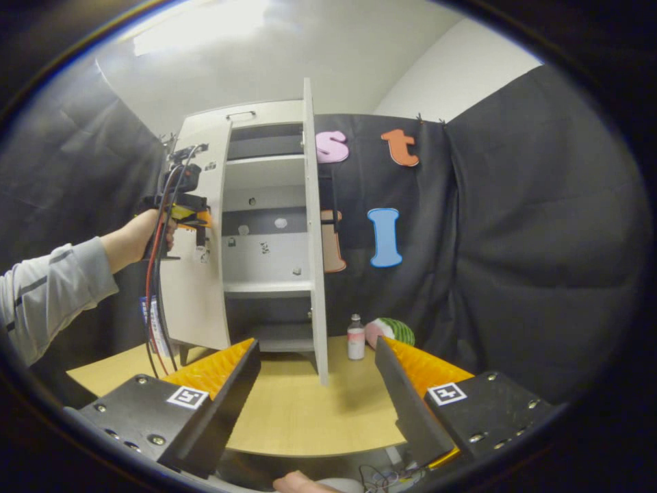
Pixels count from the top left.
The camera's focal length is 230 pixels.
- Range to the small bottle located at (356, 338)? [metres]
- 0.709 m.
- Range to the table located at (301, 411)? [metres]
- 0.381 m.
- Range to the white shoe cabinet located at (263, 171)? [metres]
- 0.718 m.
- Range to the surface at (133, 206)? [metres]
- 0.838 m.
- Range to the green striped ball located at (399, 333)? [metres]
- 0.675 m.
